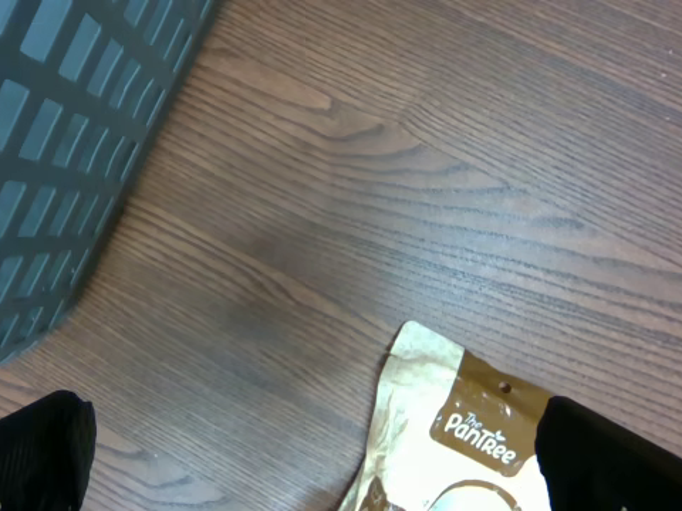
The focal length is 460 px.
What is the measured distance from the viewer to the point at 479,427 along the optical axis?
298 mm

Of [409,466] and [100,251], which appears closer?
[409,466]

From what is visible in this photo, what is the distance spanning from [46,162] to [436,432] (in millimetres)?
262

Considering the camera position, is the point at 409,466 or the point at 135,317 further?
the point at 135,317

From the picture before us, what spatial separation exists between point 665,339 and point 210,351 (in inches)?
12.02

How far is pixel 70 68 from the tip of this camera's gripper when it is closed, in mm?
169

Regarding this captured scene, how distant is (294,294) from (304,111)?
0.415ft

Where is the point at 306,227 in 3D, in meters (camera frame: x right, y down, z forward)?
(-0.025, -0.019, 0.318)

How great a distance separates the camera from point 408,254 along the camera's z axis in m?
0.318

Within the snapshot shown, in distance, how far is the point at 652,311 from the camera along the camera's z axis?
1.037 ft

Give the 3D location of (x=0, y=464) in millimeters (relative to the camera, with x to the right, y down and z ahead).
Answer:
(-53, 33, 67)

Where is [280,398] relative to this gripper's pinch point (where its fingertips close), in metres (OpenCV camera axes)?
(-0.035, 0.066, 0.226)

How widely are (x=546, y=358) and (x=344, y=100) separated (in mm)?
221

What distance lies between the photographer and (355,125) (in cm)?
31.6

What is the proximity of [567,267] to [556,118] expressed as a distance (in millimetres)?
99

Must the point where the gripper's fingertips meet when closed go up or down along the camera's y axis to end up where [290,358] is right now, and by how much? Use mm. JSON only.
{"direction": "down", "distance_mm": 38}

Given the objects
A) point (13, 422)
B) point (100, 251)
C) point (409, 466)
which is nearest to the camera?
point (13, 422)

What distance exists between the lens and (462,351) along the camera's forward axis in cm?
31.8

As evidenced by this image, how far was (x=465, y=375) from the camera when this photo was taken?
0.308 m

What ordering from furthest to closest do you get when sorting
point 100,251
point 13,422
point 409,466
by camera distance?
point 100,251 → point 409,466 → point 13,422

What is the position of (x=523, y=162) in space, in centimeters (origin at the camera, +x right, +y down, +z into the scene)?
(12.1, -6.2, 31.6)

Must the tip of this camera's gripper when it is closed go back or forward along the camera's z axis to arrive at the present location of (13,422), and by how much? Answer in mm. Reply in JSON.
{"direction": "back", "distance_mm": 22}

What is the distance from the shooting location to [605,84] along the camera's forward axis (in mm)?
314

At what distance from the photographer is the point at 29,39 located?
15.0cm

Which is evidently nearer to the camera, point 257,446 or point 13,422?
point 13,422

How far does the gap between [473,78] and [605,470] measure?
0.939ft

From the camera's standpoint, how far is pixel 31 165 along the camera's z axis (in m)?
0.181
